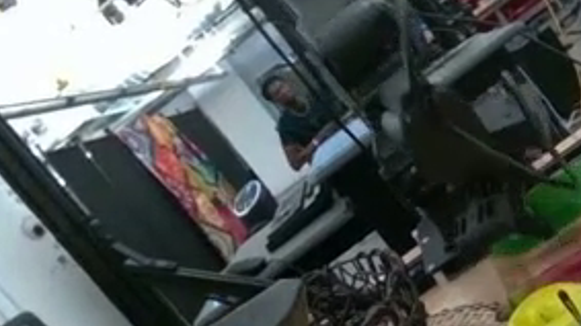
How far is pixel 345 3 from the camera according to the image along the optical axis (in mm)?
551

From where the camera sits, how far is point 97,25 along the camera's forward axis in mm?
4765

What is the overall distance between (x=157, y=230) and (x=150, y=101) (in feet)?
3.38

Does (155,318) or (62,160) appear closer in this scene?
(155,318)

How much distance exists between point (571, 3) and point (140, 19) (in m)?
3.24

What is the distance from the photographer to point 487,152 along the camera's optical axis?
543mm

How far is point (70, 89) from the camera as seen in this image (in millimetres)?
4735

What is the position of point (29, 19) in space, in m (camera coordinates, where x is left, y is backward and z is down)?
(1.656, -4.677, -0.918)

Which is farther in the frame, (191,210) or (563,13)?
(563,13)

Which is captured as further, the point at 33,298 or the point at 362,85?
the point at 33,298

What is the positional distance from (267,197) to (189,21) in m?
2.97

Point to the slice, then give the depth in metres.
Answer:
(571,191), 0.607 metres

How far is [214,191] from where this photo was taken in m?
4.54

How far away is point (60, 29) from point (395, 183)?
14.368ft

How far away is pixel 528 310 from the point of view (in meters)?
0.41

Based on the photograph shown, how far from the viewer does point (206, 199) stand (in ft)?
14.81

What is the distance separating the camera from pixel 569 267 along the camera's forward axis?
1.694ft

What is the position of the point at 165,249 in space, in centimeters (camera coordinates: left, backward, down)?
(76.3, -432.3, 54.2)
